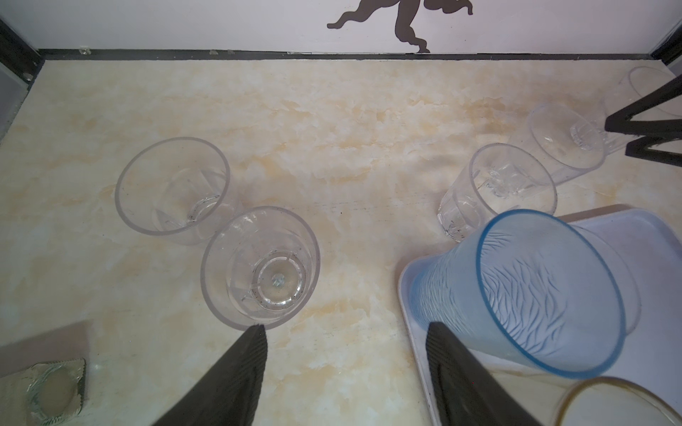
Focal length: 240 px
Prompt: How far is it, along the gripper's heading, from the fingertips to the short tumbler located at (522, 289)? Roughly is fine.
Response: Something like 8 cm.

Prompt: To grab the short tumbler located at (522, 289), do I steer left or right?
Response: Right, that's it.

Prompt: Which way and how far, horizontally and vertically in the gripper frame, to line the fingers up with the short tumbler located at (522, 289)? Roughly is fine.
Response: Go 14 cm right and 5 cm down.

